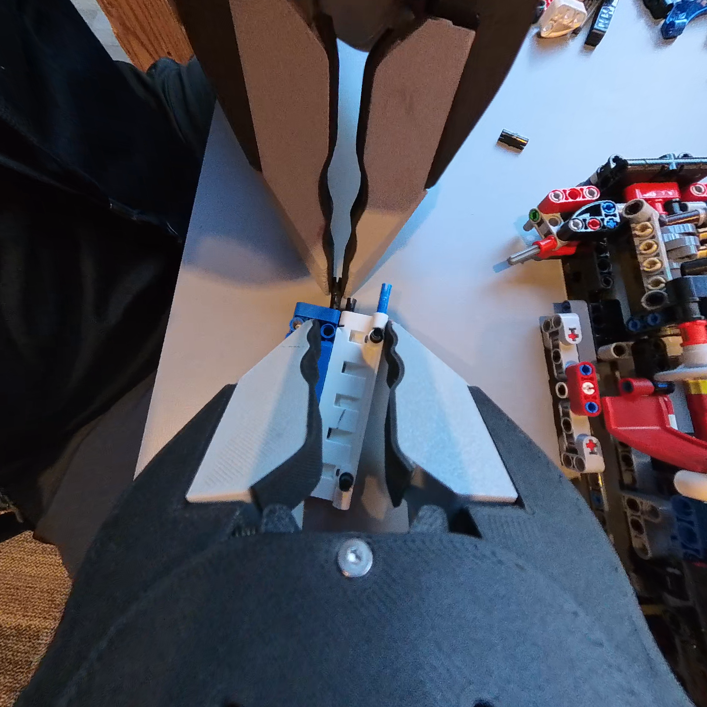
- Who's farther from the camera here, point x=696, y=510 or point x=152, y=692? Tell me briefly.
- Point x=696, y=510 is the more distant one.
- the camera and point x=110, y=379 less than 10 cm apart? (yes/no)
- No.
- What depth would a depth sensor at the camera report for point x=152, y=120? Tell me briefly.
- Roughly 21.6 cm.
- Looking at this photo, what's the depth of point x=94, y=65? Tell me briefly.
- Maybe 18.4 cm.
- For point x=689, y=688 and point x=50, y=582, which is farther from the camera? Tell me briefly.
- Point x=50, y=582, by depth.
- Say how far point x=152, y=120 is from point x=689, y=688. Tell me briefly.
- About 38.7 cm.
